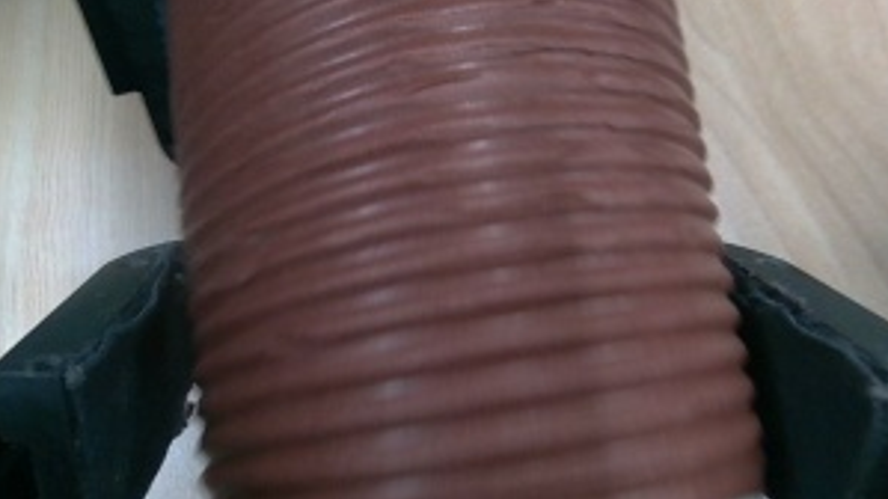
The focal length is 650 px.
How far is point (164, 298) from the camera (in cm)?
8.2
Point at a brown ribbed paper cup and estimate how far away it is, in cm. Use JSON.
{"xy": [479, 441], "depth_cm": 5.4}
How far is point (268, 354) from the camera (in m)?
0.062
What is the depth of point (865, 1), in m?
0.208
